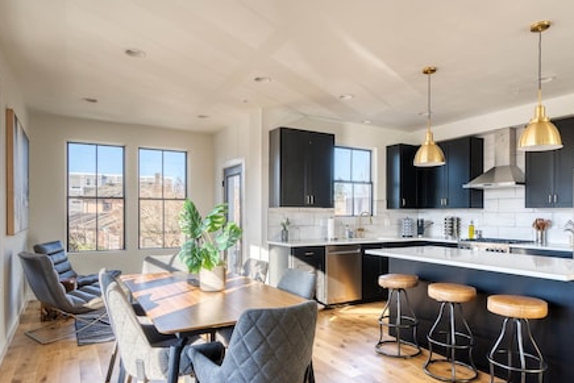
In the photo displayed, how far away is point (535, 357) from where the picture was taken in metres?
2.68

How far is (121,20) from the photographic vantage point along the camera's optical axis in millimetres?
3162

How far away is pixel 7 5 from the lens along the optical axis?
3.05 meters

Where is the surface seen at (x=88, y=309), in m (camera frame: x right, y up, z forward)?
(-2.05, -1.24, 4.20)

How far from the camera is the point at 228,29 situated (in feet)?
10.7

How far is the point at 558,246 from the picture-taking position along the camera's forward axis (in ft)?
15.2

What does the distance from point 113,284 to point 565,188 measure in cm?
500

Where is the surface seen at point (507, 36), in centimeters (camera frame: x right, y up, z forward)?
(181, 126, 323)

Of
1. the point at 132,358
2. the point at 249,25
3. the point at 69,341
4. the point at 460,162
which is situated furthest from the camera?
the point at 460,162

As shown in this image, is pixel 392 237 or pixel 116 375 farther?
pixel 392 237

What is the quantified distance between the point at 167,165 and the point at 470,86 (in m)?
4.99

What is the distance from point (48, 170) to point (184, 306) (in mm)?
4983

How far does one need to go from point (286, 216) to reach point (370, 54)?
2.80 meters

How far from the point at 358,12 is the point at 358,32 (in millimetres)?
311

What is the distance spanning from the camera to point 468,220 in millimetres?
6164

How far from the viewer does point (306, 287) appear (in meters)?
2.60

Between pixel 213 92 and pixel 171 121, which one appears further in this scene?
pixel 171 121

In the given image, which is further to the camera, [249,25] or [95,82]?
[95,82]

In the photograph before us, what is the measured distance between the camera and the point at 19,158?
4.54m

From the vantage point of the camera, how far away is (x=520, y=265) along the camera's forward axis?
2906 mm

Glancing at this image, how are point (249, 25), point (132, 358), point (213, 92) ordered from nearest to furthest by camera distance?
point (132, 358) < point (249, 25) < point (213, 92)

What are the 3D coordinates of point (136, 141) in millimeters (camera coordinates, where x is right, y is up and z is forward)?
(-2477, 811, 6813)

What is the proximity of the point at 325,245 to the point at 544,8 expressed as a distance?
3523mm
